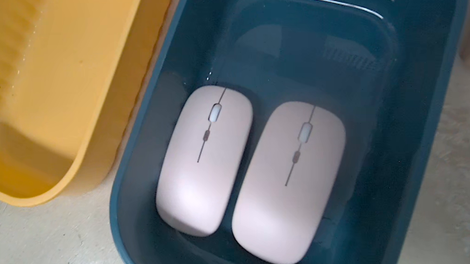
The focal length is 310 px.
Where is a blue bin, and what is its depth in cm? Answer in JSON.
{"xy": [319, 15], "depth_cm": 25.5}
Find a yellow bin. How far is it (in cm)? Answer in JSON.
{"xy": [30, 102], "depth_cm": 31.7}
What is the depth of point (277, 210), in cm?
21.5
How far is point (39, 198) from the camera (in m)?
0.219
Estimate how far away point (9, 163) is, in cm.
30.1
